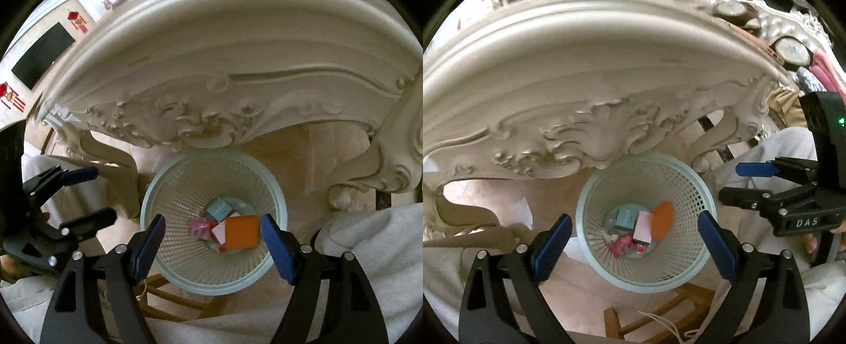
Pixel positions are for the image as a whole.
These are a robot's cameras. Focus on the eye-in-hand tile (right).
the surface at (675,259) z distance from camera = 28.4 cm
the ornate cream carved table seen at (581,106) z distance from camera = 11.4 cm
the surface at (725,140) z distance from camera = 38.1 cm
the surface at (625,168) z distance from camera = 30.6 cm
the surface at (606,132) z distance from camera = 15.9 cm
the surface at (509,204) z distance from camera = 40.2 cm
